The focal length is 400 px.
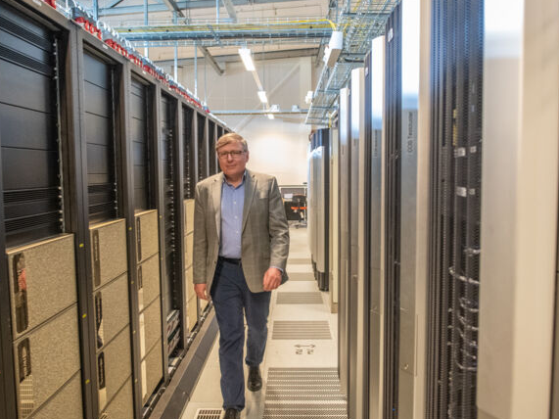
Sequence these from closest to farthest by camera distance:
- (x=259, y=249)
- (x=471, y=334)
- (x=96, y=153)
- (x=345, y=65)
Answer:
(x=471, y=334), (x=96, y=153), (x=259, y=249), (x=345, y=65)

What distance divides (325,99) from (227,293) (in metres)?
4.94

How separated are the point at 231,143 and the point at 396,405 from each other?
4.53ft

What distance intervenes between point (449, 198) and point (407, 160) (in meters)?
0.20

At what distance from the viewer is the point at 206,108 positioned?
422cm

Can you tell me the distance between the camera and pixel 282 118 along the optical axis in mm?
11713

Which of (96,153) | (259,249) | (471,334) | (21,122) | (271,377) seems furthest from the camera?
(271,377)

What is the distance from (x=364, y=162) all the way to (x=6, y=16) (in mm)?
1242

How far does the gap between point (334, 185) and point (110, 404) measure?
2.68m

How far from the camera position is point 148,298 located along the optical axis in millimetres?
2190

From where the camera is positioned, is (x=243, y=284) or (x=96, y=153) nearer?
(x=96, y=153)

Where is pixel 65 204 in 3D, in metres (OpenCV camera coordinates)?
(-0.77, -0.02, 1.41)

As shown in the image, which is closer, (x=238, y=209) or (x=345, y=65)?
(x=238, y=209)

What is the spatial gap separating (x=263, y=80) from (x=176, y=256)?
9.00 metres

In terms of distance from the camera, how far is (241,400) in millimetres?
2076

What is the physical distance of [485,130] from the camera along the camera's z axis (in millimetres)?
632

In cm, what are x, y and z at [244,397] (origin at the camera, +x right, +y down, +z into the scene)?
(-19, 101, 211)

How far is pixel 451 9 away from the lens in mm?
796

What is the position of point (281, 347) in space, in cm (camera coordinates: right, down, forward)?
(1, 109, 313)

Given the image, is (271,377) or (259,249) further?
(271,377)

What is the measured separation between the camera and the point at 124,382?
1835 millimetres

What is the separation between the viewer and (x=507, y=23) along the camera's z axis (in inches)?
22.9

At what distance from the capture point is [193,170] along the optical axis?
346 cm
